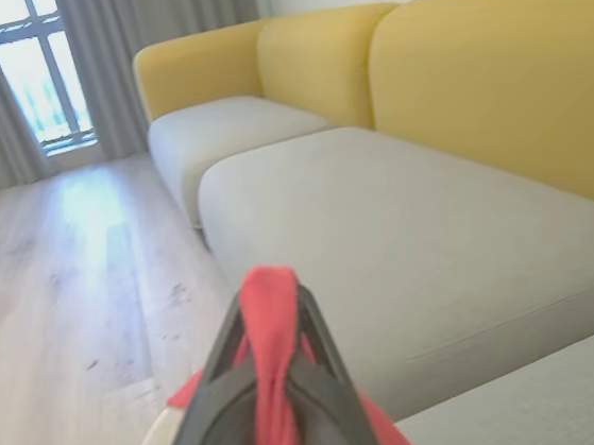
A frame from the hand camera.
The spot at pixel (340, 160) has a depth from the camera of 129 cm.
The distance between the lens and the spot at pixel (136, 124) is 349 cm.
Going straight from the spot at pixel (29, 429) to the spot at pixel (136, 124) covers 267 cm.
Relative to the camera, the spot at pixel (92, 440) sits at a depth of 106 cm.
The camera is separated from the spot at pixel (419, 71) by 141 cm.
The distance from the camera to the spot at pixel (29, 429) is 111 cm.
